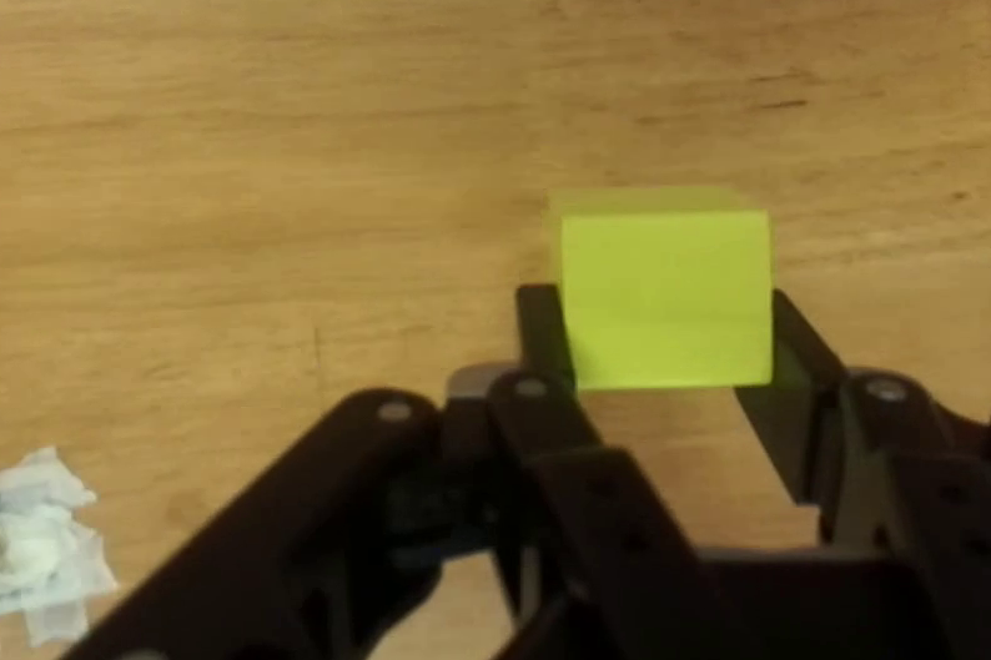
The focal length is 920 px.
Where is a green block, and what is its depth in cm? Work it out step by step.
Location: (665, 273)
Edges: (561, 291), (771, 284)
Span in pixels = sqrt((771 - 561)^2 + (291 - 284)^2) = 210 px
True span ≈ 3.6 cm
Distance = focal length * true span / span in pixels = 920 * 3.6 / 210 = 15.8 cm
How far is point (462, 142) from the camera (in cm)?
20.1
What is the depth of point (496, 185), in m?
0.203
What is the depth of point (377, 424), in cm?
11.6
